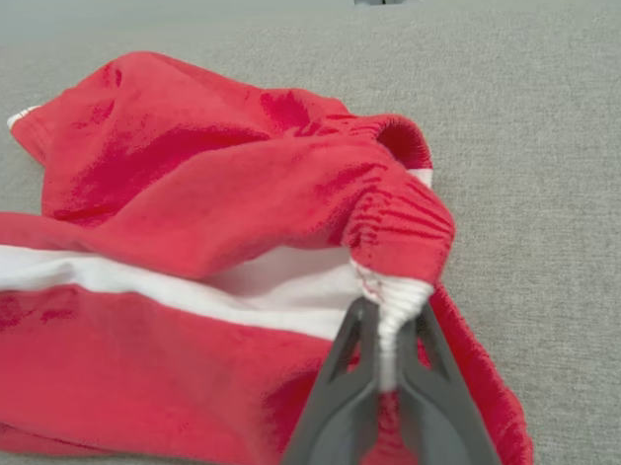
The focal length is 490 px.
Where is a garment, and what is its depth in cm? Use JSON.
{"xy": [114, 324], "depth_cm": 16.1}
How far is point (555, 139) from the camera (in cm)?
24.0
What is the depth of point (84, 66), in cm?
38.0
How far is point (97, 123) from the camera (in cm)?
22.5
